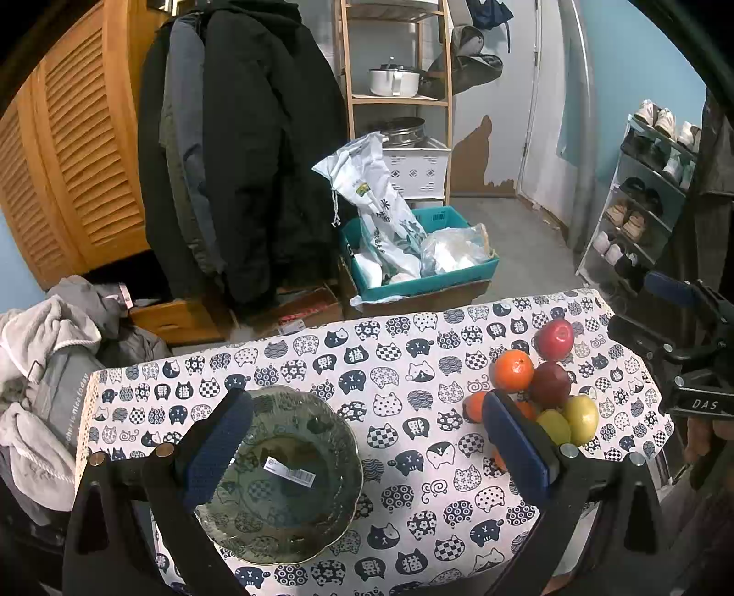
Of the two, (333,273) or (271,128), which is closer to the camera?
(271,128)

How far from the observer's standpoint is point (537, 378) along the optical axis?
36.5 centimetres

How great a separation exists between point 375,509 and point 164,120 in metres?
0.74

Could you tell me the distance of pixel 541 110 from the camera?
46.74 inches

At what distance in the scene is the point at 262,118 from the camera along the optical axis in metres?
0.42

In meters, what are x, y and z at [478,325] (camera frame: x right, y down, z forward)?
(0.202, 0.029, 0.473)

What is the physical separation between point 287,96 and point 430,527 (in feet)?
2.46

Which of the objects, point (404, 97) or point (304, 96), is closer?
point (304, 96)

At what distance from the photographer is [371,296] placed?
0.59 meters

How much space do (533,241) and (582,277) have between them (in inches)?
13.74

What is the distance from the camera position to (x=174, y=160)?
401mm

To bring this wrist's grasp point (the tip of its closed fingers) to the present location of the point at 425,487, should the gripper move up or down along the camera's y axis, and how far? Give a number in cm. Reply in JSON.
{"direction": "down", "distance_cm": 18.6}

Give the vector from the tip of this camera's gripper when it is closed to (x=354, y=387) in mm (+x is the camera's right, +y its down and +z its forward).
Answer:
(-15, 77, 263)

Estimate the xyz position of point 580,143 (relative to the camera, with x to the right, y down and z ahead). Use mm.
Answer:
(1209, -933, 1017)

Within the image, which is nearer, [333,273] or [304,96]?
[304,96]

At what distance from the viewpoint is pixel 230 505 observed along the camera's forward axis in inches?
11.18

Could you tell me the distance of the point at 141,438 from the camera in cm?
32.9

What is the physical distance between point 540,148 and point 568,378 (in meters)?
1.75

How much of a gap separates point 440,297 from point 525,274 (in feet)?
2.50

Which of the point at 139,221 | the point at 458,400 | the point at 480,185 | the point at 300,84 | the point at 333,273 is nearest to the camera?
the point at 458,400

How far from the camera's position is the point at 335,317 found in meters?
0.82

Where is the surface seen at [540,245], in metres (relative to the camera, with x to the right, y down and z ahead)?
(0.975, -0.358, 1.318)

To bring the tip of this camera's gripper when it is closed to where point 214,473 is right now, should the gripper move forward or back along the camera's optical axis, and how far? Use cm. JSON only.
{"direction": "back", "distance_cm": 5.8}

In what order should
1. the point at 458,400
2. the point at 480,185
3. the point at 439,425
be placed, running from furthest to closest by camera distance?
1. the point at 480,185
2. the point at 458,400
3. the point at 439,425

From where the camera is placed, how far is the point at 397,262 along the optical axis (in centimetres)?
63.8

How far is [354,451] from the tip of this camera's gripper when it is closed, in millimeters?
235

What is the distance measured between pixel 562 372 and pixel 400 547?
0.34m
